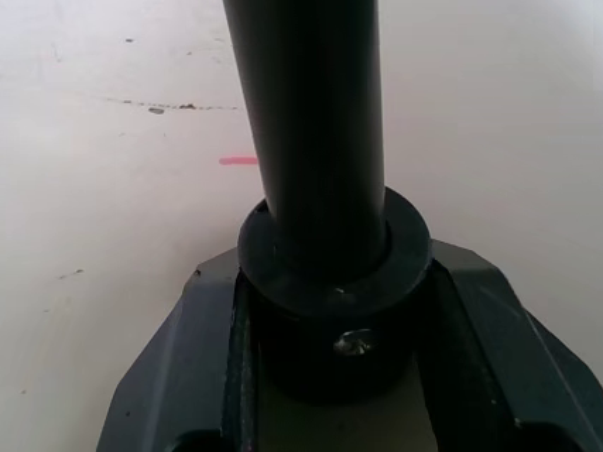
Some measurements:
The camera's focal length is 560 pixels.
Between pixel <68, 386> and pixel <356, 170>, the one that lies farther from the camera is pixel <68, 386>.
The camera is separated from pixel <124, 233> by 0.11 m.
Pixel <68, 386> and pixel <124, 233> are 0.03 m apart.
